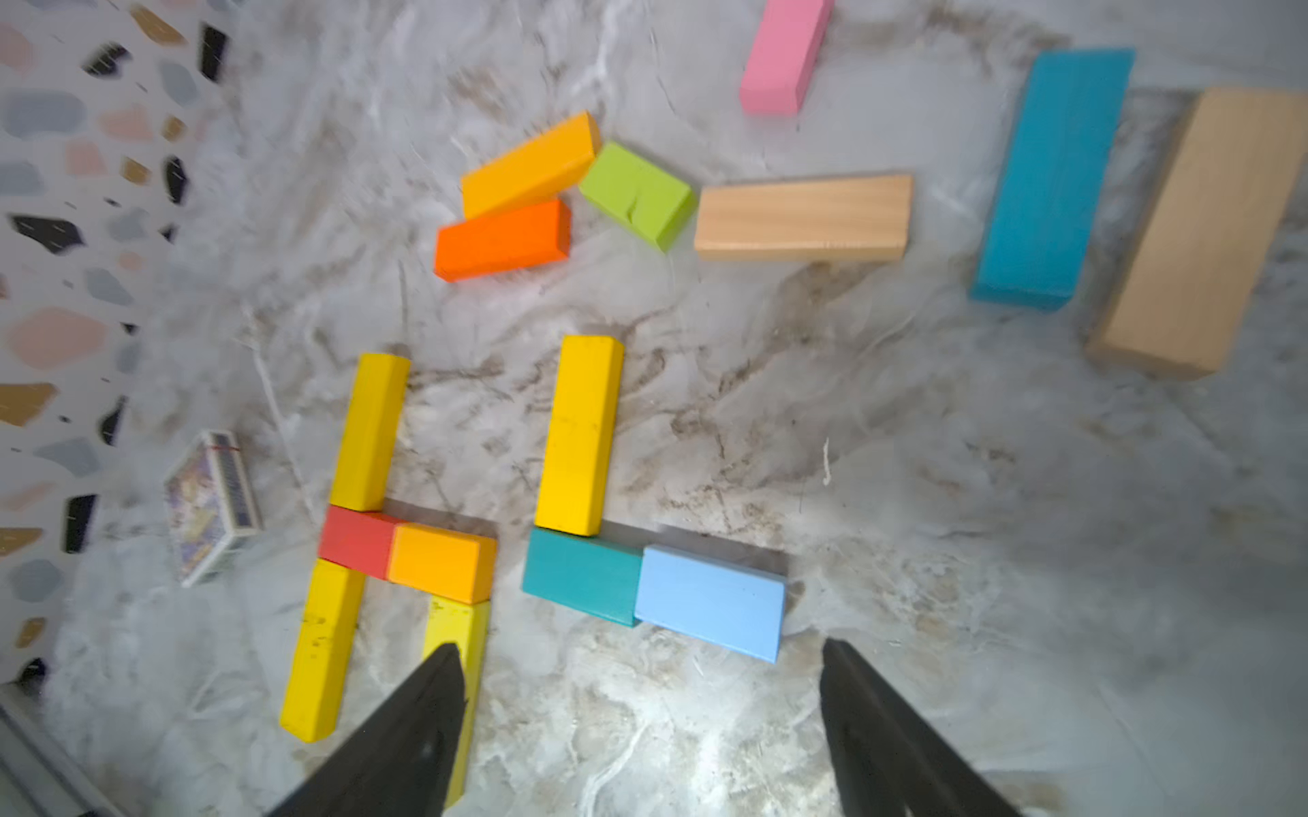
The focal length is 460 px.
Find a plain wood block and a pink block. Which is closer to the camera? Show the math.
Plain wood block: pixel (833, 219), depth ≈ 19.6 cm
Pink block: pixel (779, 69), depth ≈ 21.7 cm
Depths: 19.6 < 21.7
Closer: plain wood block
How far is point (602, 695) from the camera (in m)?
0.212
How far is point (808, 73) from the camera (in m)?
0.220
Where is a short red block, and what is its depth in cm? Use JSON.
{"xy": [356, 540], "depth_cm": 26.6}
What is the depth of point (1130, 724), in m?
0.146
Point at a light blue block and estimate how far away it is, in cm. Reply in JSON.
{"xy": [1042, 219], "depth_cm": 16.7}
